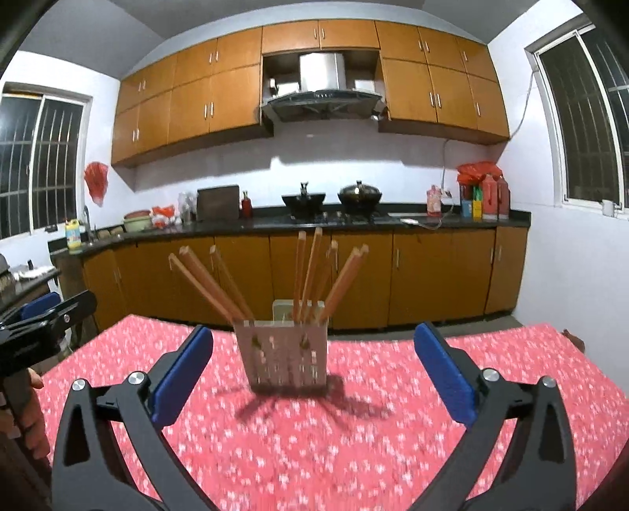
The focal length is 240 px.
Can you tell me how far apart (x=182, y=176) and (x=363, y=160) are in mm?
1698

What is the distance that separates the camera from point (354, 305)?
156.6 cm

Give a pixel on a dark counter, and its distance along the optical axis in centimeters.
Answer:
[393, 225], 142.0 centimeters

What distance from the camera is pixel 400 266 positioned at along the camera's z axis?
1474mm

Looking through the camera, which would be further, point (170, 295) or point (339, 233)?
point (170, 295)

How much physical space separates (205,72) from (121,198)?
153.0 centimetres

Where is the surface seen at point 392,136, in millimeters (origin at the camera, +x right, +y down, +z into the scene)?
(664, -1011, 1820)

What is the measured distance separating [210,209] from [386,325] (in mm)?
1731

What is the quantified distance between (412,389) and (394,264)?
47.05 inches

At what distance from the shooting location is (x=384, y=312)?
61.69 inches

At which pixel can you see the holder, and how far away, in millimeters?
(289, 355), 330 millimeters

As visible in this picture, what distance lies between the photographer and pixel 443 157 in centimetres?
181.5

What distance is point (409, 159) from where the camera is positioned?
1.85 m

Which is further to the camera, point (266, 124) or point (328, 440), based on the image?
point (266, 124)

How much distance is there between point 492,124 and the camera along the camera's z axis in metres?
1.36

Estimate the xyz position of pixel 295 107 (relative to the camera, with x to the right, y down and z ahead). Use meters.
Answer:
(-0.136, -1.071, 1.520)

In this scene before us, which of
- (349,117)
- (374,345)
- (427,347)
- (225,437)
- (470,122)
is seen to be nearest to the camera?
(427,347)

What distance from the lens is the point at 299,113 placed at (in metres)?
1.65

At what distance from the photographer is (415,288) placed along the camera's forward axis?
150.2 cm
